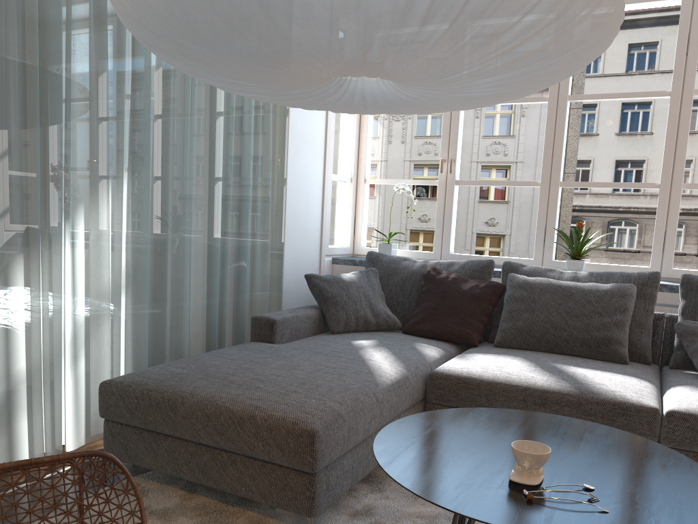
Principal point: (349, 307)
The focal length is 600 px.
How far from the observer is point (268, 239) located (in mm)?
3536

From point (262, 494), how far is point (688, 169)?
2268 inches

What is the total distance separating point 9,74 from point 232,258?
4.63 ft

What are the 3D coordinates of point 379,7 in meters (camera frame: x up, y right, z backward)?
(0.64, 0.07, -1.30)

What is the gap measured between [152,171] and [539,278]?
6.71 feet

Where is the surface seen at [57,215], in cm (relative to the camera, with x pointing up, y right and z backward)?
(35, -110, -228)

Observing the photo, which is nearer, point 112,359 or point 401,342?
point 112,359

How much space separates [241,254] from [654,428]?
2168 mm

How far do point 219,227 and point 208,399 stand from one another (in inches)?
50.3

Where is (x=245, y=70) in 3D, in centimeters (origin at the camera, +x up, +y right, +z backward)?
(66, -29, -169)

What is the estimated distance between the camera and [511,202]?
58567 mm

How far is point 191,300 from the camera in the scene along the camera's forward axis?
3.00 meters

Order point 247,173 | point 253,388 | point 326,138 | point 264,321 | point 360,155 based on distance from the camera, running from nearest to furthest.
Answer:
point 253,388
point 264,321
point 247,173
point 326,138
point 360,155

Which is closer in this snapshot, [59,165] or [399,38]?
[399,38]

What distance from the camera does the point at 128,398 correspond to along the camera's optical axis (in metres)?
2.22

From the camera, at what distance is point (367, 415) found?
7.23ft

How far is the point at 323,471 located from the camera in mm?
1957

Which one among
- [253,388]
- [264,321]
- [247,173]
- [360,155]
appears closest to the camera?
[253,388]

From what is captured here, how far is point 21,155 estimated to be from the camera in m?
2.13

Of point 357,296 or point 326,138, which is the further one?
point 326,138

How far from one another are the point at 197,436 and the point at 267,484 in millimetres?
308

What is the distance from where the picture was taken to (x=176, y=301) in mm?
2907

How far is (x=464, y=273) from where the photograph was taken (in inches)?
139
